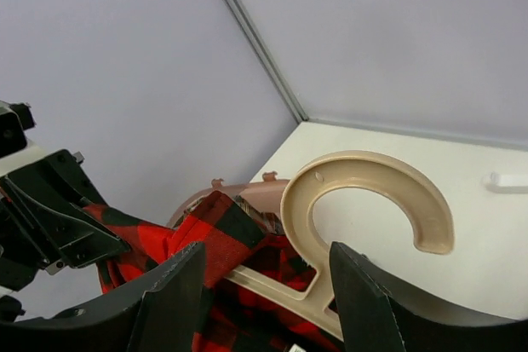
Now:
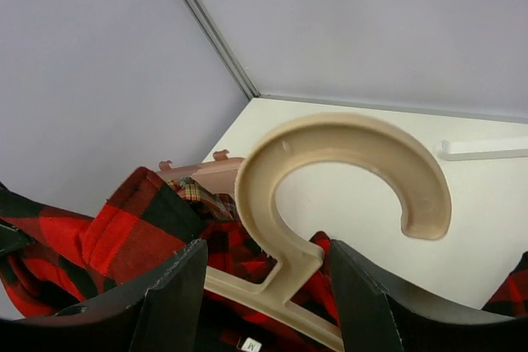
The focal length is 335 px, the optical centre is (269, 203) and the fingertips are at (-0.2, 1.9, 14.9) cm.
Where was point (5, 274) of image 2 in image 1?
[103, 275]
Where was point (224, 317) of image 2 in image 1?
[275, 324]
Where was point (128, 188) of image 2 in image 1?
[206, 205]
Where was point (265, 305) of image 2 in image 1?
[307, 311]
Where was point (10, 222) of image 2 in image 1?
[115, 233]
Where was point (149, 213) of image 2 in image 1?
[220, 224]
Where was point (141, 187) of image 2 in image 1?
[216, 205]
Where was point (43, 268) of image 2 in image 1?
[131, 273]
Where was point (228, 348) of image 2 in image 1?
out of view
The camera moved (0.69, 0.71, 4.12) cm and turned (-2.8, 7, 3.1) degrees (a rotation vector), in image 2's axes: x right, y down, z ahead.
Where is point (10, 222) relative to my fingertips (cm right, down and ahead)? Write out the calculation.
In image 1: (115, 233)
Lens distortion: small
With the camera's turn undone = (115, 233) rotated by (2.8, -7, -3.1) degrees = (65, 228)
Shift in x = 65 - 10 = 55 px
Pixels from centre = 65 - 269 = -204 px
Depth = (focal length * move right - pixels from centre * move ahead) / shift = (335 * 0.69 - (-204) * 4.12) / 55 = (231.15 - (-840.48)) / 55 = 1071.63 / 55 = 19.5 cm
Right of the camera: about -15.3 cm
Down from the camera: about 1.1 cm
From the fingertips = (right, down, depth) - fingertips = (-15.3, 1.1, 19.5) - (-0.2, 1.9, 14.9) = (-15.1, -0.8, 4.6) cm
Between the fingers? no
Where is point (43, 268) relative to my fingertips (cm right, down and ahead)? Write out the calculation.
In image 1: (131, 273)
Lens distortion: small
With the camera's turn undone = (131, 273) rotated by (2.8, -7, -3.1) degrees = (86, 269)
Shift in x = 86 - 43 = 43 px
Pixels from centre = 86 - 269 = -183 px
Depth = (focal length * move right - pixels from centre * move ahead) / shift = (335 * 0.69 - (-183) * 4.12) / 43 = (231.15 - (-753.96)) / 43 = 985.11 / 43 = 22.9 cm
Right of the camera: about -15.8 cm
Down from the camera: about 4.5 cm
From the fingertips = (right, down, depth) - fingertips = (-15.8, 4.5, 22.9) - (-0.2, 1.9, 14.9) = (-15.6, 2.6, 8.0) cm
Between the fingers? no
